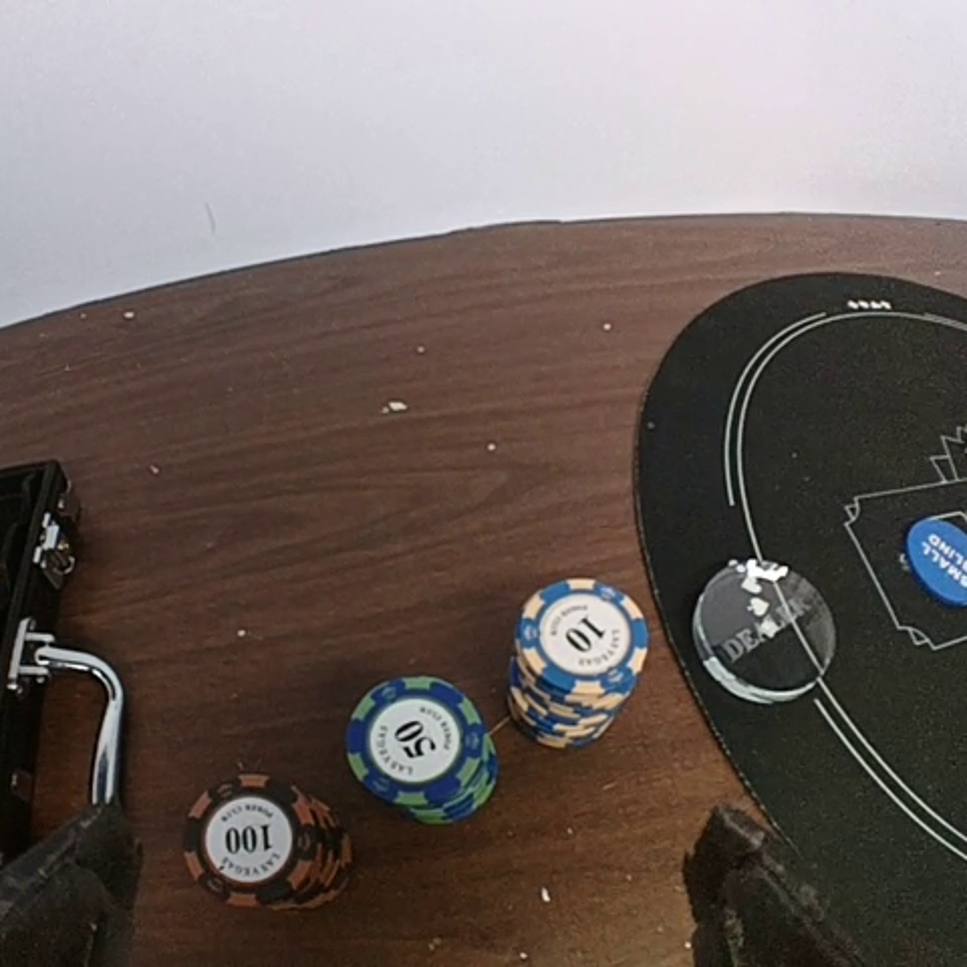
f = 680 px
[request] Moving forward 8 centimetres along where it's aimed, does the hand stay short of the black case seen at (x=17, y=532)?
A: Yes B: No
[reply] A
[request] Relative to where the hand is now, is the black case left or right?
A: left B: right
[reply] A
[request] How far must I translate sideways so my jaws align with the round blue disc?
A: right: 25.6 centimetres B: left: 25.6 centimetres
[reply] A
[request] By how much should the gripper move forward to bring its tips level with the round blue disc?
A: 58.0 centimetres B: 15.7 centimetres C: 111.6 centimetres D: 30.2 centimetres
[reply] B
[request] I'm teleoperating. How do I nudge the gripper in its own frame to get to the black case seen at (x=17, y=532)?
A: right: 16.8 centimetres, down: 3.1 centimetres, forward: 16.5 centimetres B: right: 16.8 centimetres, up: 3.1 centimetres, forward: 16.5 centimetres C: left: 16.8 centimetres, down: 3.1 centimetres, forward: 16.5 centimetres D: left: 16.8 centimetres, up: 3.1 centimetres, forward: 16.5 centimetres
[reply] C
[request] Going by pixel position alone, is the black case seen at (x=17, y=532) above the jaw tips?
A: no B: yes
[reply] B
